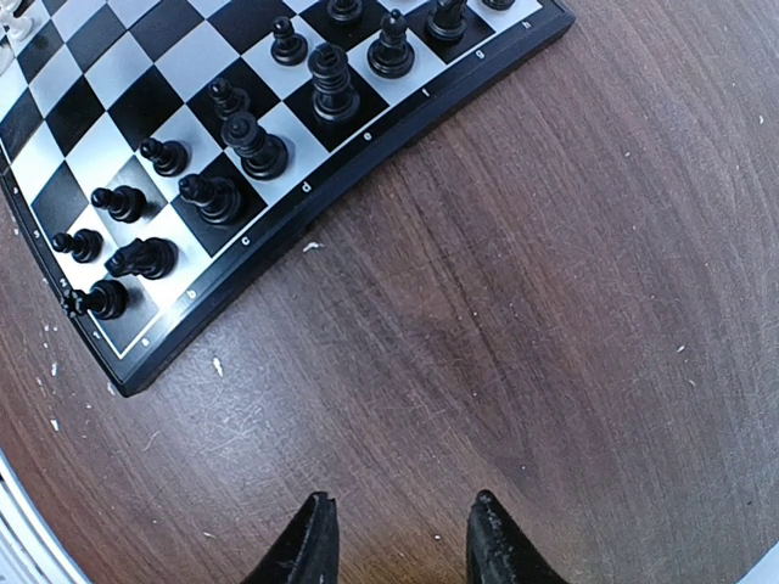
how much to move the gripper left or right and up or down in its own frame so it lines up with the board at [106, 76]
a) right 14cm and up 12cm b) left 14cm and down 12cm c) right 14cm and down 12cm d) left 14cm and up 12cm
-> d
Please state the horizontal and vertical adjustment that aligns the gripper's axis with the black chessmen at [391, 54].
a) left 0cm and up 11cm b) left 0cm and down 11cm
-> a
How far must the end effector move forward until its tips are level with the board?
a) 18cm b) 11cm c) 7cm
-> b
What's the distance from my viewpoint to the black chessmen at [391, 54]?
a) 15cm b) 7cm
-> a
